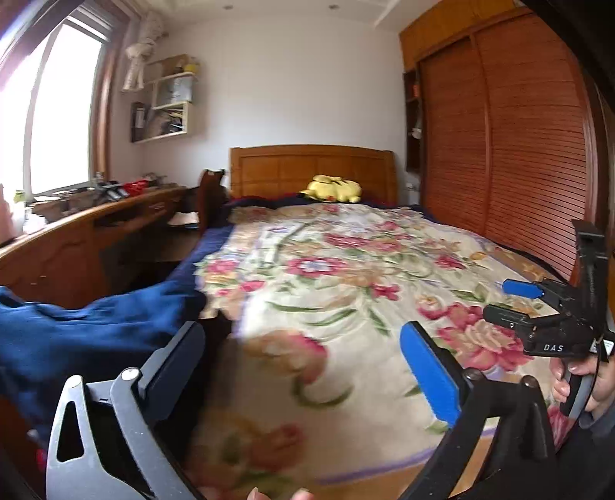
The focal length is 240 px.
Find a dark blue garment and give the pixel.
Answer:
(77,339)

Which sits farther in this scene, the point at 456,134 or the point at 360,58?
the point at 360,58

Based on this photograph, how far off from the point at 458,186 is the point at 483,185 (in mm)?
242

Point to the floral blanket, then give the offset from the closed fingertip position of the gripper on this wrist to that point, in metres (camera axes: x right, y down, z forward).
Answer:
[346, 277], offset (0.136, 0.021, 0.570)

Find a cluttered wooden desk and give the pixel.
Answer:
(88, 227)

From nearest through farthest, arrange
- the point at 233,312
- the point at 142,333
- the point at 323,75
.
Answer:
1. the point at 142,333
2. the point at 233,312
3. the point at 323,75

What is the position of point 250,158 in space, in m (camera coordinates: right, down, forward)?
(-0.403, -0.808, 1.771)

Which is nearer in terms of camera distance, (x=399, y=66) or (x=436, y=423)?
(x=436, y=423)

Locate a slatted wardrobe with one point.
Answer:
(511, 146)

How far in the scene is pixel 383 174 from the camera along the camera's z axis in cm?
191.2

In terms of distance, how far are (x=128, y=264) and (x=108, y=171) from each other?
808mm

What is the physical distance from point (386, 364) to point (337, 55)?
2.38m

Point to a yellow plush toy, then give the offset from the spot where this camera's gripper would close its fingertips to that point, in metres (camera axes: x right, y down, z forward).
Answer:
[333,189], offset (0.241, -0.549, 1.561)

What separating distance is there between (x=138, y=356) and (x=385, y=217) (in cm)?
159.5

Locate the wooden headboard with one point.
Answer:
(311, 169)

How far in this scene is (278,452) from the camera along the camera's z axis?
216 mm

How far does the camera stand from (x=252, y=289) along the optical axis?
2.071 ft

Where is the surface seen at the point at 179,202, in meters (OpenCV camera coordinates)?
(-0.970, -0.451, 1.691)

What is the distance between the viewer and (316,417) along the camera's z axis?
0.901 feet

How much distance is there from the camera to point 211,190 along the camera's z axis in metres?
1.24

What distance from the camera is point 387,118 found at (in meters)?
1.82

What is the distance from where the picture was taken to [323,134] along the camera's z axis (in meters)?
1.83

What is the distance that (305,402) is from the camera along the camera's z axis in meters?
0.30
